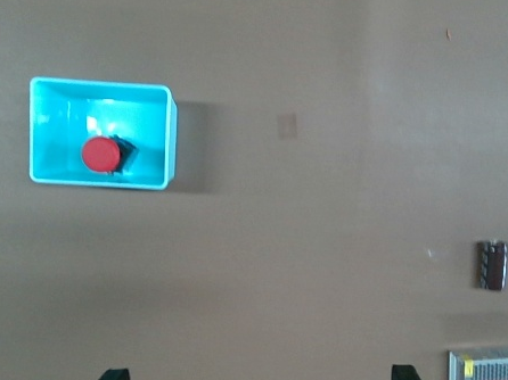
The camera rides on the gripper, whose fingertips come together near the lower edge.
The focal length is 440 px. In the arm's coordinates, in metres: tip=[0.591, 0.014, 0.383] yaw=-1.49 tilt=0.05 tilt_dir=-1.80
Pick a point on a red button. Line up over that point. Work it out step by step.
Red button: at (99, 154)
Where the gripper would land: (268, 228)
Gap right in the image ~ -0.172 m
Gap up in the image ~ 0.094 m
Image right, in the arm's axes = (cos(yaw), sin(yaw)) = (cos(-1.49), sin(-1.49)) = (0.081, -0.997)
Image up, in the arm's axes = (-sin(yaw), cos(yaw)) = (0.997, 0.081)
Move = gap right * image right + gap up * image up = -0.172 * (0.081, -0.997) + 0.094 * (0.997, 0.081) = (0.080, 0.179) m
Target = tip + move = (0.591, 0.014) + (0.080, 0.179) = (0.671, 0.193) m
Distance to move = sqrt(0.080**2 + 0.179**2) = 0.196 m
Already lined up (within 0.02 m)? 0.196 >= 0.02, so no
